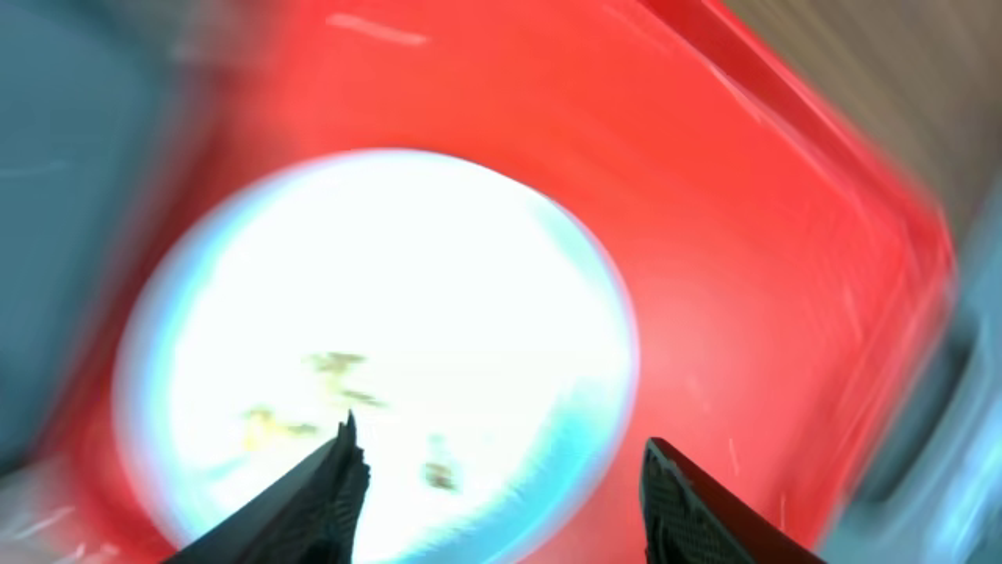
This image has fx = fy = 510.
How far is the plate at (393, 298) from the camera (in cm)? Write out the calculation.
Physical size: about 21.6 cm
Opposite edges: (119, 357), (636, 357)
Size in pixels = 636 - 119 = 517 px
Depth = focal length * physical size / size in pixels = 510 * 21.6 / 517 = 21.3 cm
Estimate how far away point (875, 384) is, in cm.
33.7
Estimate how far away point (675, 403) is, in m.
0.28
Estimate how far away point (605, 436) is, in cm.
26.0
